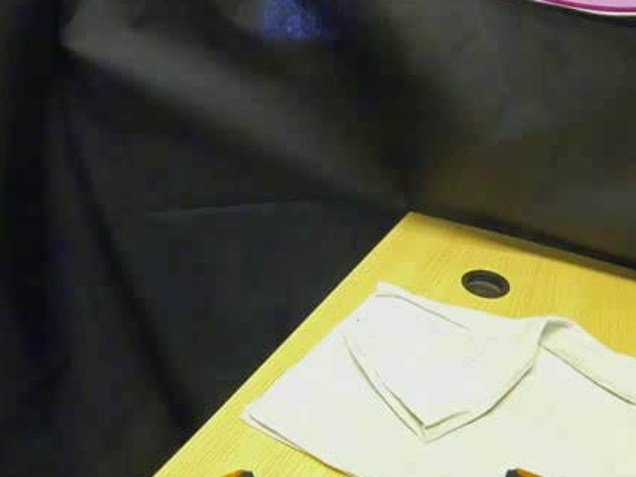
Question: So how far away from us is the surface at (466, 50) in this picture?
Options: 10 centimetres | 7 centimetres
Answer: 10 centimetres

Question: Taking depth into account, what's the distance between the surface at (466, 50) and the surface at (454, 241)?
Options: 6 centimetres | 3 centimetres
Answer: 6 centimetres

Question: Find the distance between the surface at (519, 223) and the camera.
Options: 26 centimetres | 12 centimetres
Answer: 12 centimetres

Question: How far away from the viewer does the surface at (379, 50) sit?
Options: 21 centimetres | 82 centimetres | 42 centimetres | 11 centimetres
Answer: 11 centimetres

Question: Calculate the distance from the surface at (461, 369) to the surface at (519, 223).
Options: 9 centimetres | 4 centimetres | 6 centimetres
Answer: 6 centimetres

